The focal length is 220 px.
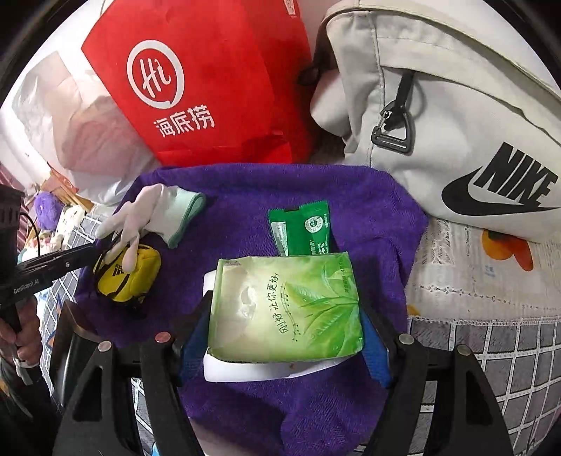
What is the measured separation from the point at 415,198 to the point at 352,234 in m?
0.062

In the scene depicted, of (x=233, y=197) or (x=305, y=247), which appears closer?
(x=305, y=247)

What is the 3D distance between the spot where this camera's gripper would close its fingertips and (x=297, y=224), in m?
0.075

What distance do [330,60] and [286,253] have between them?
189 mm

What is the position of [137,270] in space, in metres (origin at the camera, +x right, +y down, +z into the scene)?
(-0.138, 0.030, 0.166)

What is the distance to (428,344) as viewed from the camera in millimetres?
115

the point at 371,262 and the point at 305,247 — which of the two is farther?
the point at 305,247

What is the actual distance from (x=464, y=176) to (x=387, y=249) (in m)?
0.084

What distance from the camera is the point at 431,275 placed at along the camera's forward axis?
14.3 centimetres

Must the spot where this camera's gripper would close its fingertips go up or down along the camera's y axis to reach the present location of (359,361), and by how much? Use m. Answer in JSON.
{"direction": "down", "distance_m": 0.037}

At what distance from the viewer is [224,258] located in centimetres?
19.0

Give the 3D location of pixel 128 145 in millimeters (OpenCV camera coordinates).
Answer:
(-243, -144, 246)

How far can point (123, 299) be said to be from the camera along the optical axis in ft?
0.513

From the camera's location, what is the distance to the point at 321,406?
9.8 cm

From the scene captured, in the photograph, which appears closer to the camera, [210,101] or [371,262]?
[371,262]

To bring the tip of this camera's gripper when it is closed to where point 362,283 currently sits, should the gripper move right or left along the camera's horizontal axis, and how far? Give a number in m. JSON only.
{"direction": "right", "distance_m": 0.049}

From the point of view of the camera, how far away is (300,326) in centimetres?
8.8

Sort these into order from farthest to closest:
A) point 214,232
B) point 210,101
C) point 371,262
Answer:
1. point 214,232
2. point 210,101
3. point 371,262

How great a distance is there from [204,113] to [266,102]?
0.064 m

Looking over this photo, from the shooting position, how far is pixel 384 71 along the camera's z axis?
0.105 meters

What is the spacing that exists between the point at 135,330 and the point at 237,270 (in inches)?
6.04

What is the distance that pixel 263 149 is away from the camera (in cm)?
19.5

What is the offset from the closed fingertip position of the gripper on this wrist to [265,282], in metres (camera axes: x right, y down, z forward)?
(-0.010, -0.016, -0.031)

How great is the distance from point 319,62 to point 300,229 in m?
0.175

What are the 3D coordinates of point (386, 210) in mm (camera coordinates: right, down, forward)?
(72, -20, 142)

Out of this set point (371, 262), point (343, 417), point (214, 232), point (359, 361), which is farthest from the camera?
point (214, 232)

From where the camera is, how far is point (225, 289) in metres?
0.098
